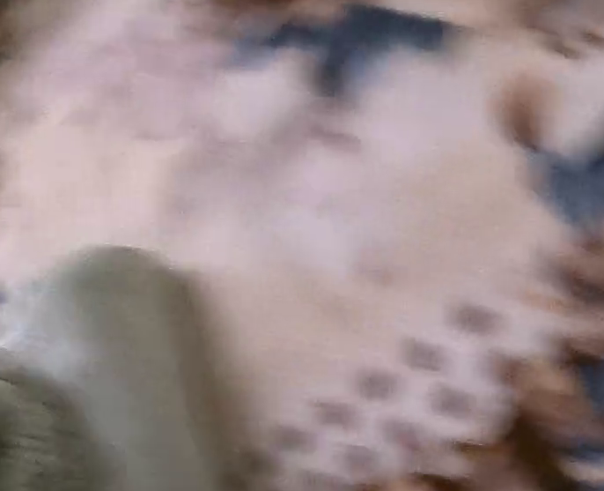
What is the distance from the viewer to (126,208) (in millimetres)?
311

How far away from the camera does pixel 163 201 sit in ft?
0.959

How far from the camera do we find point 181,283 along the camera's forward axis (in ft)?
0.885

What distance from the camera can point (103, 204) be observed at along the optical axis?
326 millimetres

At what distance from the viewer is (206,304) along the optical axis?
259mm

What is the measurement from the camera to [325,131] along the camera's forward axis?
24.3 centimetres

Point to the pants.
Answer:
(133, 390)
